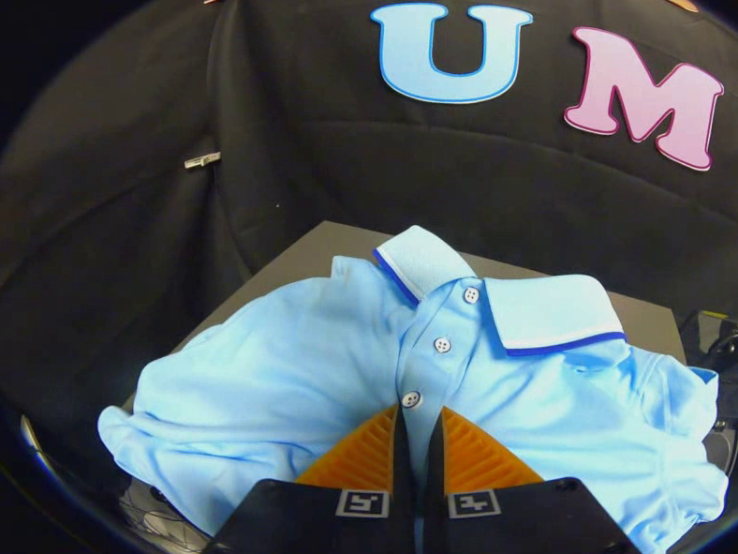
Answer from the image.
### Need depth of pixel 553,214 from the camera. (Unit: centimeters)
56.7 cm or so.

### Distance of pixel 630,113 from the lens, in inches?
Roughly 13.5 in from the viewpoint.

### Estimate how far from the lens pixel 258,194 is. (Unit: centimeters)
76.7 cm from the camera.

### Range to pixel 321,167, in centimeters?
Depth: 69.1 cm.

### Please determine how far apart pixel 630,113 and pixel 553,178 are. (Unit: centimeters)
~25.2 cm

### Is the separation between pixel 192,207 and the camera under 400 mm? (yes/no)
no

